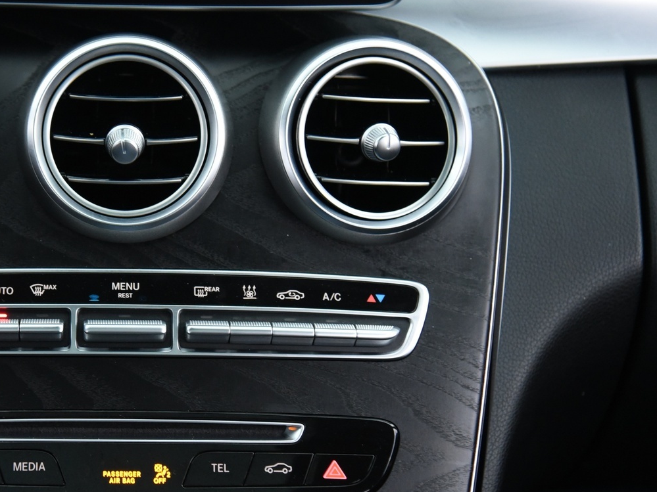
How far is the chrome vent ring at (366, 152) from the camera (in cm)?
74.8
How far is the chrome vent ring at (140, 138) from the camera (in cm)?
74.8
